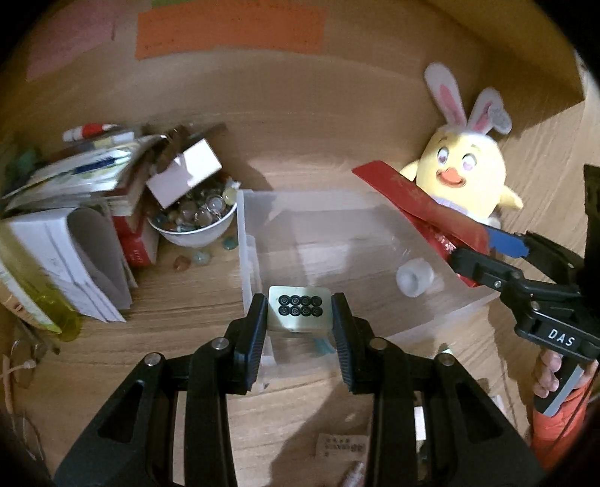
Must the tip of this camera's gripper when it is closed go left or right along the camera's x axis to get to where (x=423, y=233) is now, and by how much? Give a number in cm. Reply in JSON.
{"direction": "right", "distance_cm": 8.5}

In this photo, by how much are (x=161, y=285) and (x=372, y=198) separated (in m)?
0.250

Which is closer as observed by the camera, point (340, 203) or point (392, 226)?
point (340, 203)

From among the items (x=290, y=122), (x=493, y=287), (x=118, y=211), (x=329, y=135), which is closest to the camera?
(x=493, y=287)

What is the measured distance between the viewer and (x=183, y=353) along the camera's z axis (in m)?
0.168

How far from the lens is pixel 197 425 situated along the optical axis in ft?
0.135

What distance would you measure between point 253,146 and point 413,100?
0.253 metres

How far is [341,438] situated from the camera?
134 mm

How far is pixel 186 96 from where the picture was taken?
0.194 m

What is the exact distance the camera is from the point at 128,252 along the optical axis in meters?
0.185

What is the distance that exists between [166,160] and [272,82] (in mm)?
149

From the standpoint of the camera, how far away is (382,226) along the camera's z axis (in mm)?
293

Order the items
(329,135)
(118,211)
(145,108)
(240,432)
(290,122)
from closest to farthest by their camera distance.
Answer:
(240,432), (118,211), (145,108), (290,122), (329,135)

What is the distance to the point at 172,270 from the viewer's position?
0.742 feet

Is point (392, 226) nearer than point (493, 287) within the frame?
No

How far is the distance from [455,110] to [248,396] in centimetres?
44.9

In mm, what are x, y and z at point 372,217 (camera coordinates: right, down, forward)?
(90, -31, 273)

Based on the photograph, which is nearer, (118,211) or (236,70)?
(118,211)

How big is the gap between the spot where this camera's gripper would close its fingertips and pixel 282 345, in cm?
8.3

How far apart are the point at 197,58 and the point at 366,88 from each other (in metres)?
0.214

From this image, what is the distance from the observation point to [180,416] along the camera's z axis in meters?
0.127

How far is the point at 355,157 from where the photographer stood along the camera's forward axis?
0.328 meters

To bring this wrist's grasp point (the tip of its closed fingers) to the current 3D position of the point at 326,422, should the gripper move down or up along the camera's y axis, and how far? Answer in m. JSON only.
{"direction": "down", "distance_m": 0.112}

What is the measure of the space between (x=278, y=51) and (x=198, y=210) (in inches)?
7.71

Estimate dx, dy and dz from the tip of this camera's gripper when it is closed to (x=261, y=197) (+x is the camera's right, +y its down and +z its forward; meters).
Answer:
(-0.036, -0.077, 0.084)

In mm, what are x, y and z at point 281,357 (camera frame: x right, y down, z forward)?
(-15, 100, 181)

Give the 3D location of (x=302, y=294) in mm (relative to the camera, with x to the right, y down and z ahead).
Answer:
(1, 28, 119)
